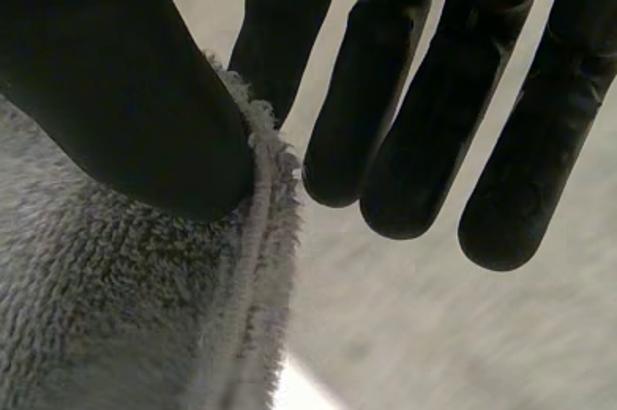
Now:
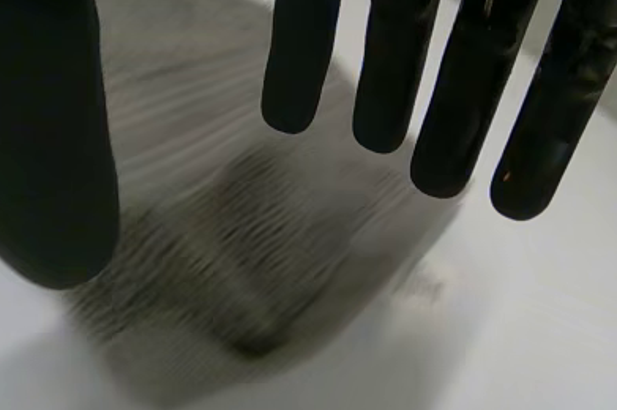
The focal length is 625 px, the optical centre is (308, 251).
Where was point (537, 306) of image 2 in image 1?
out of view
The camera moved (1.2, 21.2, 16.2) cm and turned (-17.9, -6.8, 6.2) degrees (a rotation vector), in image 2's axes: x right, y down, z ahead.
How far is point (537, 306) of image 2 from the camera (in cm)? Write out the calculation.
In image 1: out of view, so can't triangulate
Depth by eye ≈ 27.0 cm
